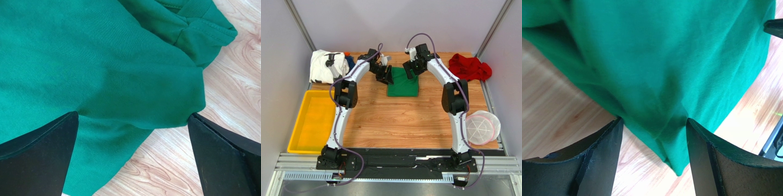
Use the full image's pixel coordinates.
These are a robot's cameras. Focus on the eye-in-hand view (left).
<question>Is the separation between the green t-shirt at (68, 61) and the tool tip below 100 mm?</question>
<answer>yep</answer>
